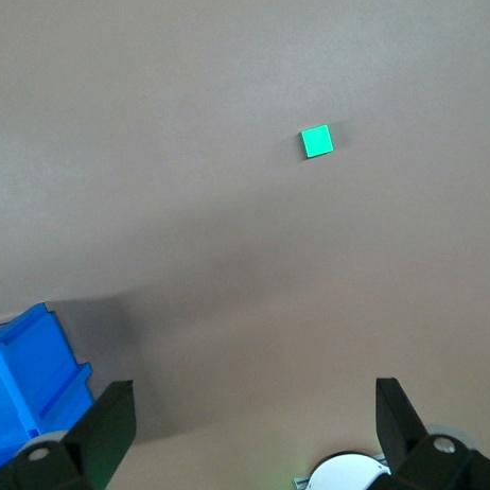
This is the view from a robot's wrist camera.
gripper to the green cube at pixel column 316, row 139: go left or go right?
Right
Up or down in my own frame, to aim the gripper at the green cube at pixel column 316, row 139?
Up
